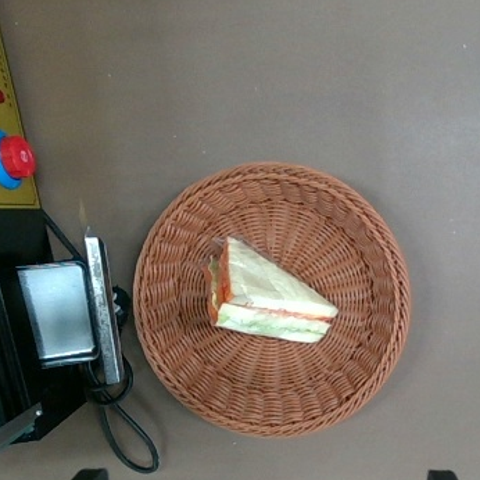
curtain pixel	not in the image
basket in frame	yes
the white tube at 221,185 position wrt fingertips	no white tube visible
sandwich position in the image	268,298
